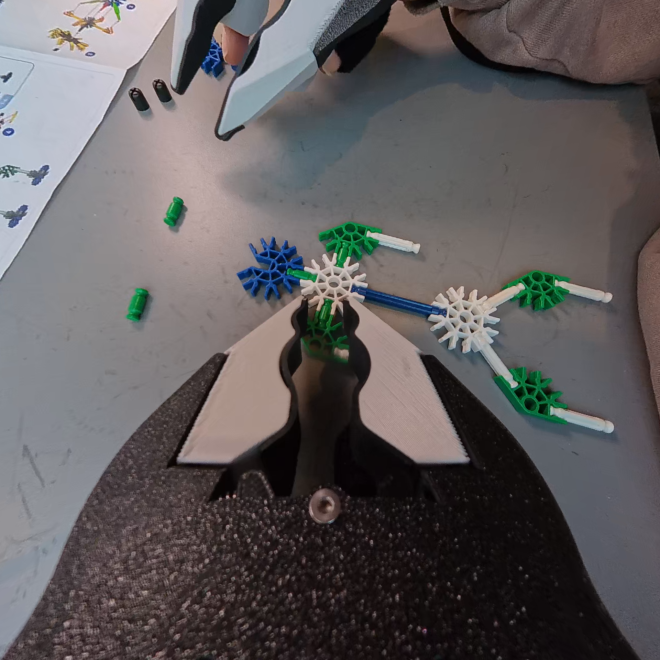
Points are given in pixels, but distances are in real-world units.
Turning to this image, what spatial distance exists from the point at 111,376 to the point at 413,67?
304 mm

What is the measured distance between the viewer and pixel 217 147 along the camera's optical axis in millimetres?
188

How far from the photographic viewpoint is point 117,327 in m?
0.149

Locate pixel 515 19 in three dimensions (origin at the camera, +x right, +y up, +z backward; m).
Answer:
(0.127, 0.213, -0.190)

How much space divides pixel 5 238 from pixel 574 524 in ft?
1.114

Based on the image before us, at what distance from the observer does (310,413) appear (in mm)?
142

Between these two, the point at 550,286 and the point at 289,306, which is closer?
the point at 289,306

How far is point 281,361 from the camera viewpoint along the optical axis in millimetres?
93

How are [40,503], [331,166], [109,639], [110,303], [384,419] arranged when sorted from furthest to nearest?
[331,166] → [110,303] → [40,503] → [384,419] → [109,639]

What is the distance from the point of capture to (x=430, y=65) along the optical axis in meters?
0.222

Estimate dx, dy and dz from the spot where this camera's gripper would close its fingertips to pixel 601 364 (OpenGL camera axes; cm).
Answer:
(15.3, -3.4, -0.4)

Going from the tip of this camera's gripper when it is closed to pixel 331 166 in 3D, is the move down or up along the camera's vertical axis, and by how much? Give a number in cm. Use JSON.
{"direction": "up", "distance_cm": 9.7}

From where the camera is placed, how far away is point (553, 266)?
174 millimetres

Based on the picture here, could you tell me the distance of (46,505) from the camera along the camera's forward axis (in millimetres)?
124

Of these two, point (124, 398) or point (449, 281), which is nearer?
point (124, 398)

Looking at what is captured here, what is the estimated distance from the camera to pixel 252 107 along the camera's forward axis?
0.148 metres

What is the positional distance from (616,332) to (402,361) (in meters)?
0.159

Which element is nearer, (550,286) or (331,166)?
(550,286)

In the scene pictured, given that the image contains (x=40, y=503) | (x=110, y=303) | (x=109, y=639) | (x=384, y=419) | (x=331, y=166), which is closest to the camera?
(x=109, y=639)

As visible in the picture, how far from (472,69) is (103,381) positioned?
0.340m

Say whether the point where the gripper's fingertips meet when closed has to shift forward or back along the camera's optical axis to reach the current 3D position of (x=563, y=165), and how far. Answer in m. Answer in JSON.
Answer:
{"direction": "forward", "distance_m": 0.046}

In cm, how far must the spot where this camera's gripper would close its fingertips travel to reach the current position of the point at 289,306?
3.4

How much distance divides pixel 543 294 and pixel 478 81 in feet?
0.614

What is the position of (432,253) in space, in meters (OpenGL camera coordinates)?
(0.064, 0.047, -0.173)

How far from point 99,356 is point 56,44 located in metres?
0.251

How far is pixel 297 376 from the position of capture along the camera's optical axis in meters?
0.147

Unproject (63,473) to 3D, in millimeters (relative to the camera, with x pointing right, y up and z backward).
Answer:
(-123, -66, -128)
